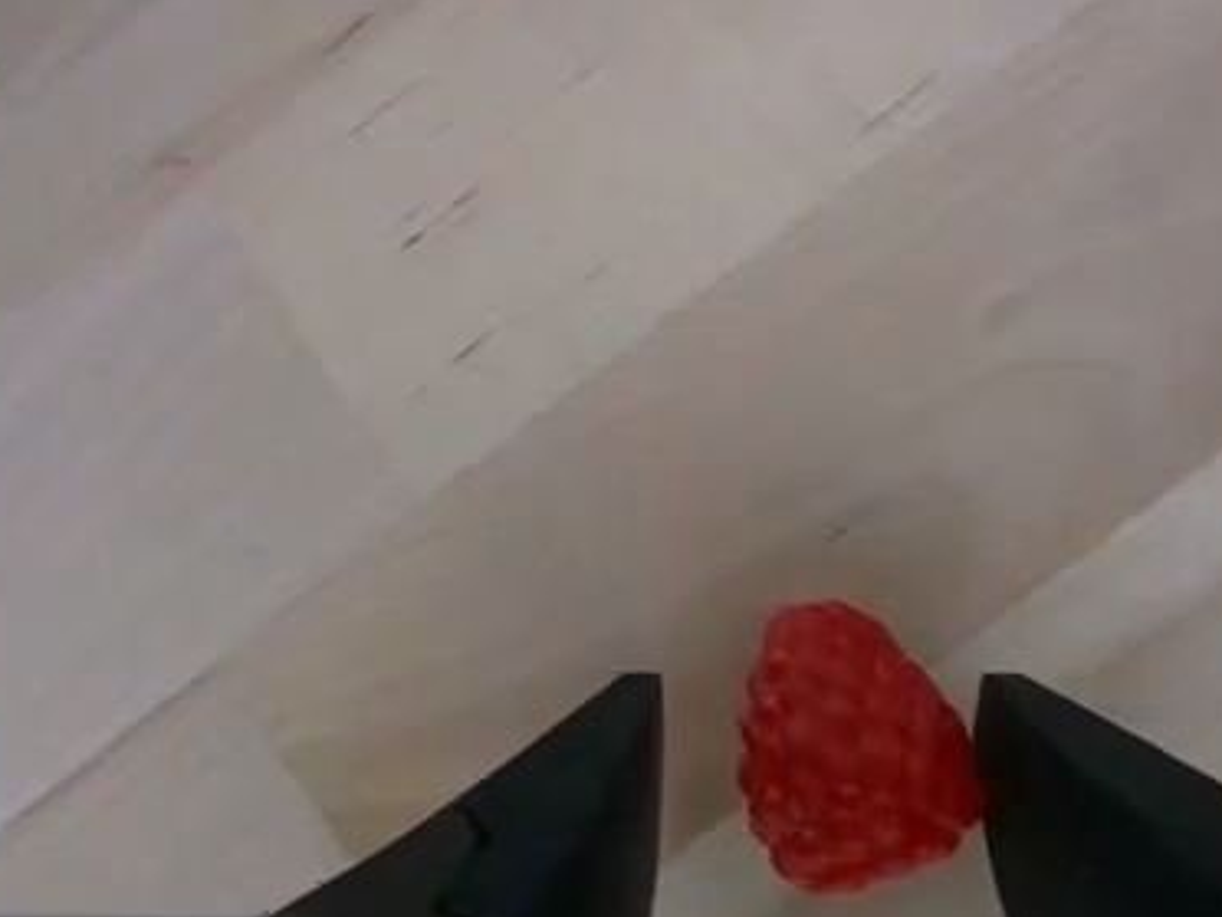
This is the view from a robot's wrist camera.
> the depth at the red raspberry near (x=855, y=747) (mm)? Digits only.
96
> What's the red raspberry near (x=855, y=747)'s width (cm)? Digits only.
2.0
